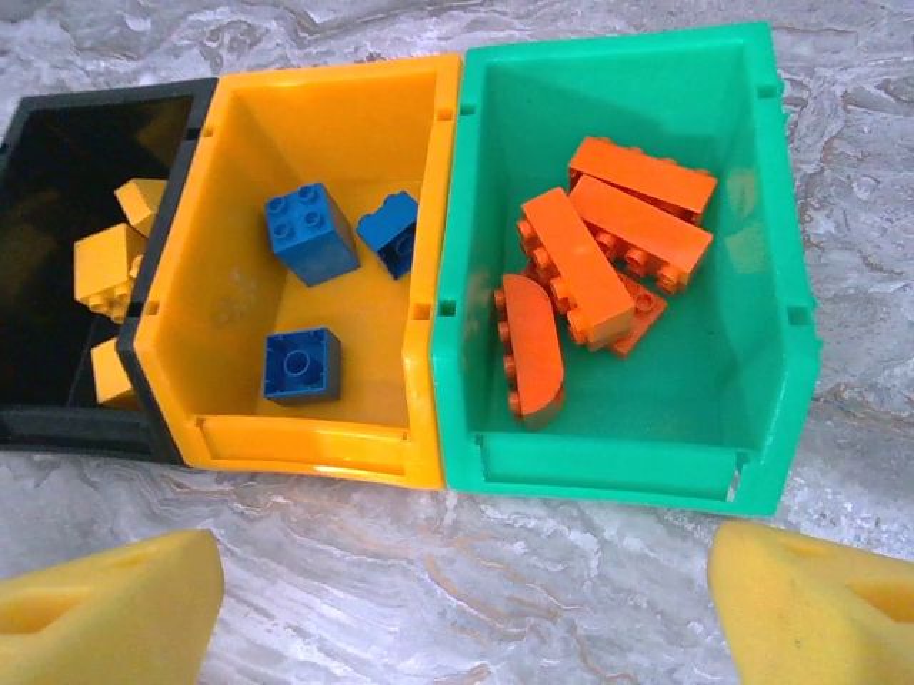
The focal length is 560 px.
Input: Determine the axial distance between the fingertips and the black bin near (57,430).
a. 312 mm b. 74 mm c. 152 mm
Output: c. 152 mm
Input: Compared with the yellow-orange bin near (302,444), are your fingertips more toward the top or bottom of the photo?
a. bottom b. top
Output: a. bottom
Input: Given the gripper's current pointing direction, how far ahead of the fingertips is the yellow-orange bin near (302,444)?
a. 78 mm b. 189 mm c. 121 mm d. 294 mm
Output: c. 121 mm
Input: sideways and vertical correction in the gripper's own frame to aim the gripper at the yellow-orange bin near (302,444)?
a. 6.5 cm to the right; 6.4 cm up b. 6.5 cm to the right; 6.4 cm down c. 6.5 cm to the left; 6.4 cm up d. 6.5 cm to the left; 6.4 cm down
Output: d. 6.5 cm to the left; 6.4 cm down
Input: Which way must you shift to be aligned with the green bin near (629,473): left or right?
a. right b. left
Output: a. right
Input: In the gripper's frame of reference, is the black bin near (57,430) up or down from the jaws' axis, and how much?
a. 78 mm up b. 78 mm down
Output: b. 78 mm down
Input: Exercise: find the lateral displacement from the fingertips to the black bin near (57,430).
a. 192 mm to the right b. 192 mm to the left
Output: b. 192 mm to the left
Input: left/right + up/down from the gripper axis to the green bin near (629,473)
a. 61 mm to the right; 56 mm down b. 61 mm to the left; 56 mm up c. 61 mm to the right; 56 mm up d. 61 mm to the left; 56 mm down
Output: a. 61 mm to the right; 56 mm down
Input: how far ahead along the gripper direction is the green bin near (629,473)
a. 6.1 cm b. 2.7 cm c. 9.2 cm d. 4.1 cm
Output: c. 9.2 cm
